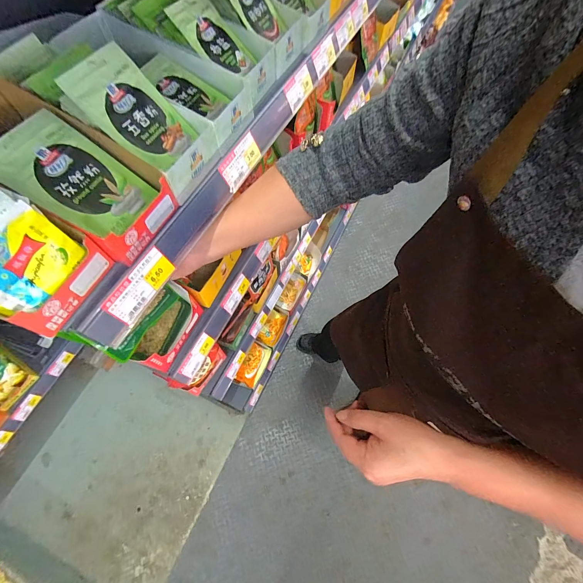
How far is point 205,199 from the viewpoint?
34.9 centimetres

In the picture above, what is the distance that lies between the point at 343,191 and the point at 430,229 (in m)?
0.141

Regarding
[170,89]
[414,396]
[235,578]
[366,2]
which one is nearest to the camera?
[170,89]

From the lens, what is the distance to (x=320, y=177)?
357 mm

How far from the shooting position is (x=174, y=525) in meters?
1.083

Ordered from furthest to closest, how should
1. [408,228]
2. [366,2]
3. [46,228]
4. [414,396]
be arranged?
1. [408,228]
2. [366,2]
3. [414,396]
4. [46,228]

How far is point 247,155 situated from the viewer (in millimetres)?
391

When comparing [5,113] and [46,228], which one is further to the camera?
[5,113]

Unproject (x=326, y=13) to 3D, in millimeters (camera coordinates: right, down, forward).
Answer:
(58, -458, 479)

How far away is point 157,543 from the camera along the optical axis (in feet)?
3.488

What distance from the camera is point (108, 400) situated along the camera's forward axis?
4.091 ft

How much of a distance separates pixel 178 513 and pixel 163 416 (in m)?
0.355

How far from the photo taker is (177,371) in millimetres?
494

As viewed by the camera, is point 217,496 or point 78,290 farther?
point 217,496

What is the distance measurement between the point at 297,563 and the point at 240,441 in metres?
0.468

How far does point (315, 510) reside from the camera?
3.737ft

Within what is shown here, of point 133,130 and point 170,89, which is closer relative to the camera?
point 133,130

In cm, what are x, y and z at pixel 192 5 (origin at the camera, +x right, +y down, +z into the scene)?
(-12.5, -36.2, 36.8)

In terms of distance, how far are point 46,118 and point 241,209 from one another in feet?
0.655

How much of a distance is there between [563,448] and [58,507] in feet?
5.254

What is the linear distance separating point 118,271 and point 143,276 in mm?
23

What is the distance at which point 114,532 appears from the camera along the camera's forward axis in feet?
3.528

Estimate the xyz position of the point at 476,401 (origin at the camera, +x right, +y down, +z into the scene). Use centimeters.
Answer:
(17.2, 10.3, 27.0)
